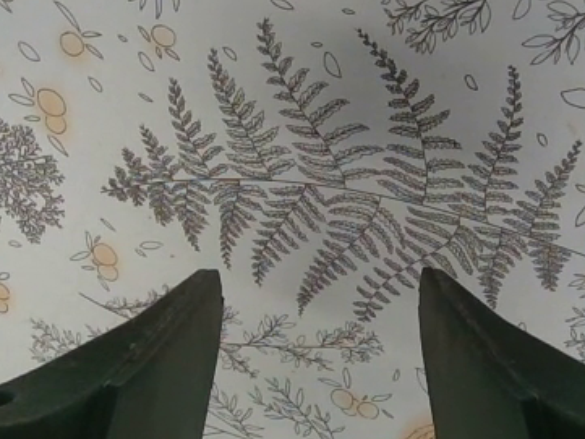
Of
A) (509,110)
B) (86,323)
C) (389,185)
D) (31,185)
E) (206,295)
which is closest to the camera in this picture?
(206,295)

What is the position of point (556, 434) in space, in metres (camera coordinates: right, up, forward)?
(0.025, -0.021, 0.060)

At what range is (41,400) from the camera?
0.07m

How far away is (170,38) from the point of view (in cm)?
19.6

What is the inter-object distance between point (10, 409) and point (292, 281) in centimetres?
15.6

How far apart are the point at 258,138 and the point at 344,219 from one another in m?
0.04

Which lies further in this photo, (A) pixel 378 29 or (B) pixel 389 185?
(B) pixel 389 185

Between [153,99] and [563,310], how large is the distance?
5.80 inches

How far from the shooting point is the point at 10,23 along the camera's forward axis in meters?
0.21

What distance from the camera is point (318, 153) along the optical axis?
199 mm

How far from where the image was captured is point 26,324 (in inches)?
10.94

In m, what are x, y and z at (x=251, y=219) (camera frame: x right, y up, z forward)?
(-0.013, 0.000, 0.217)

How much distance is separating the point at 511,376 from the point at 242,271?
0.502ft

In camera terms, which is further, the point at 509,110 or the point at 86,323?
the point at 86,323

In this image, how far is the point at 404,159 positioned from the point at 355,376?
8.9 cm

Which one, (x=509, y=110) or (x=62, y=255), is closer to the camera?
(x=509, y=110)

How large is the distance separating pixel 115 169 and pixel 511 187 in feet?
0.44

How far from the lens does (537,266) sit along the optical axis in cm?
19.3

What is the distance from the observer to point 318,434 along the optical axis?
255mm

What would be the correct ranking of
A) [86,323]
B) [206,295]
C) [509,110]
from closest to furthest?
[206,295] < [509,110] < [86,323]

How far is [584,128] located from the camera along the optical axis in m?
0.17

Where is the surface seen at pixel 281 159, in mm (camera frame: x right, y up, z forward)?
(-3, 19, 204)

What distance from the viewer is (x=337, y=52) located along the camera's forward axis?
7.16 inches
